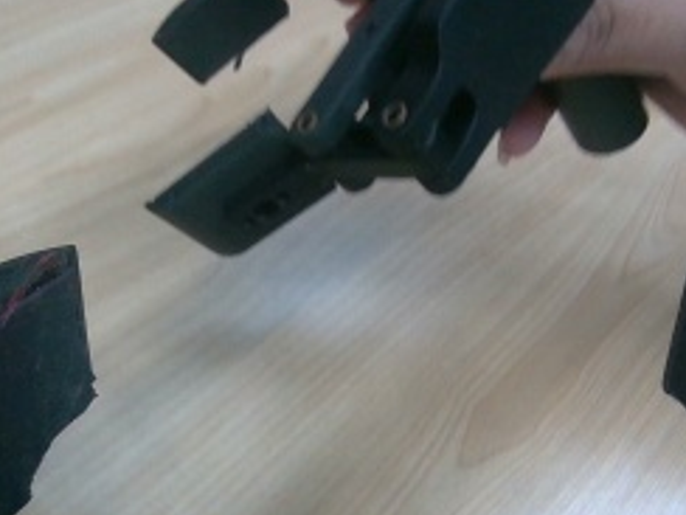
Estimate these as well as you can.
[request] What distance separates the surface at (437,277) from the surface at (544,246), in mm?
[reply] 59 millimetres
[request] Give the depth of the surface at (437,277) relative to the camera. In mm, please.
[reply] 283 millimetres
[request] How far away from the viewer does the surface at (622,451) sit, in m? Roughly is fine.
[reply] 0.24 metres
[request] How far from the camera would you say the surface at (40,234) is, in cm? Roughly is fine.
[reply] 27 centimetres
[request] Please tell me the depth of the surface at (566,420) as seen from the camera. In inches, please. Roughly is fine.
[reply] 10 inches
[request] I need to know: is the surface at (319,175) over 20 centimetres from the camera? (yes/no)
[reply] no
